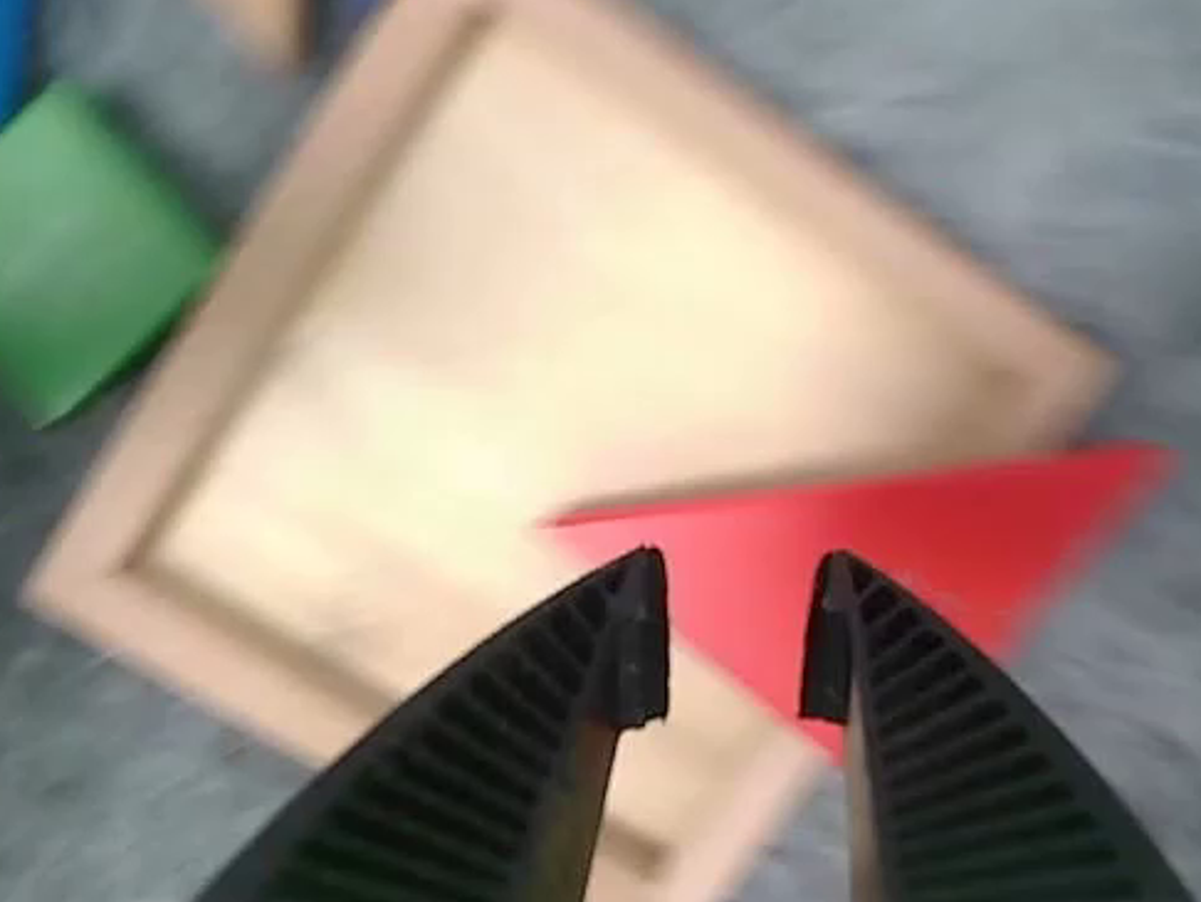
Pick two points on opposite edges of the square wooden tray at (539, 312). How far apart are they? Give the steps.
Actual span ~ 12.6 cm
Opposite edges: (316, 765), (792, 130)
Apparent span = sqrt((792 - 316)**2 + (765 - 130)**2) = 794 px
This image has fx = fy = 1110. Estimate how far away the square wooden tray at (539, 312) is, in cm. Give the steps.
Depth = focal length * actual span / apparent span = 1110 * 12.6 / 794 = 17.6 cm
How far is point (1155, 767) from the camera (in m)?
0.194
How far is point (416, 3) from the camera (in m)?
0.163
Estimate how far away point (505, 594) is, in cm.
18.3
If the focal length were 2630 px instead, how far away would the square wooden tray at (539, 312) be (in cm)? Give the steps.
Depth = focal length * actual span / apparent span = 2630 * 12.6 / 794 = 41.7 cm
